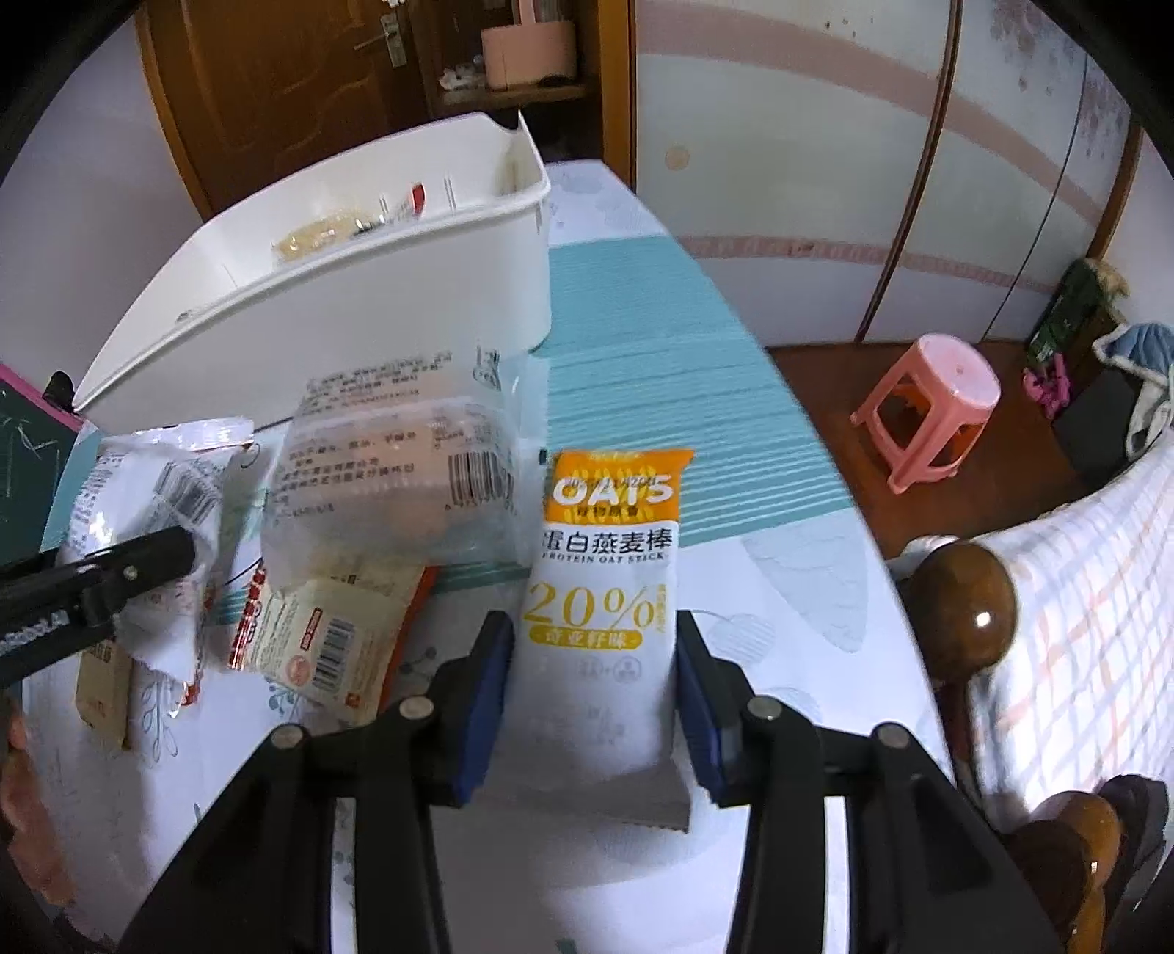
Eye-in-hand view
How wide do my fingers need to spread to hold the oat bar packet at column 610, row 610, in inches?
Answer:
Roughly 1.5 in.
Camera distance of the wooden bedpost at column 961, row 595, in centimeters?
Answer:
22.5 cm or so.
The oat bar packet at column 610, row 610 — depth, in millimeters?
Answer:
110 mm.
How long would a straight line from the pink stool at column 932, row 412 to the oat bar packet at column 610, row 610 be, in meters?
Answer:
Somewhere around 0.970 m.
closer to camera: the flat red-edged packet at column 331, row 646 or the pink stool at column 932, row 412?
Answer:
The flat red-edged packet is the nearer one.
